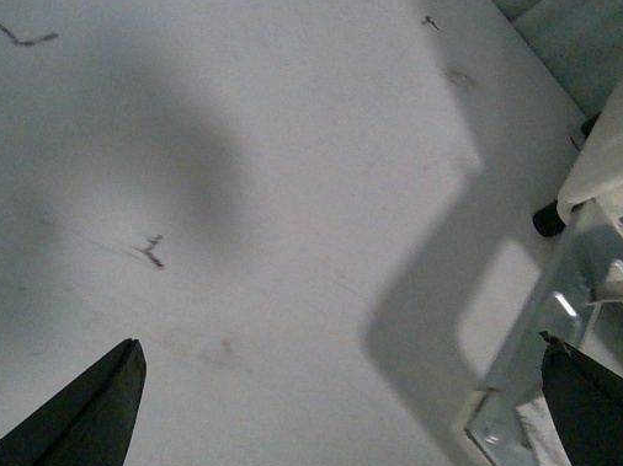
From the viewpoint of this photo, pixel (x=20, y=191) is 6.3 inches away.
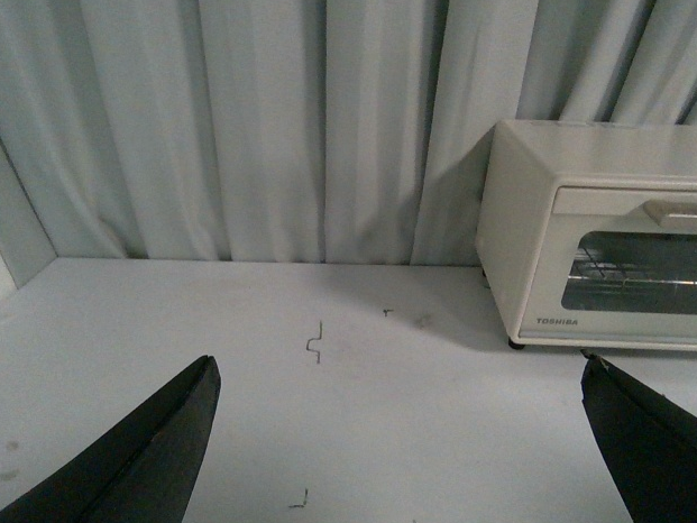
From the viewpoint of this photo, pixel (x=122, y=308) is 21.2 inches away.
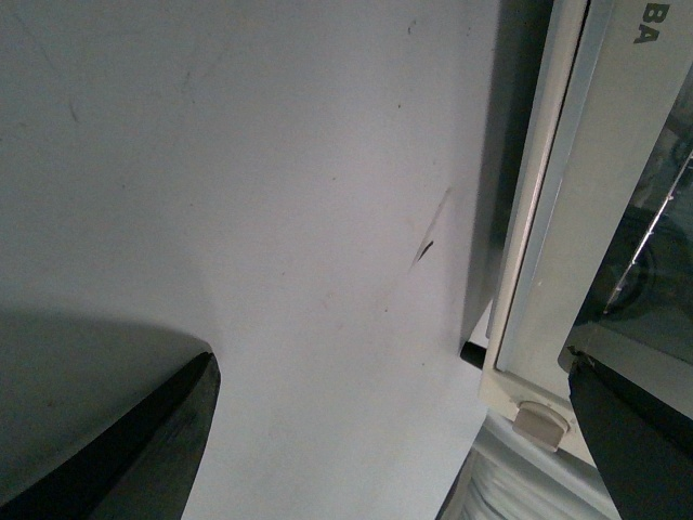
From the viewpoint of this photo, pixel (x=668, y=57) is 5.3 inches away.
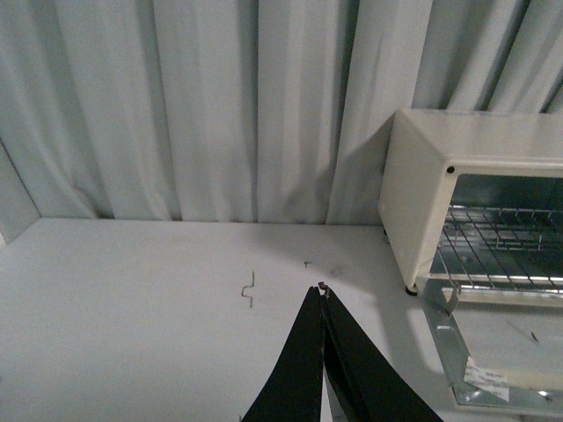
From the viewpoint of this photo, pixel (x=49, y=366) is 14.6 inches away.
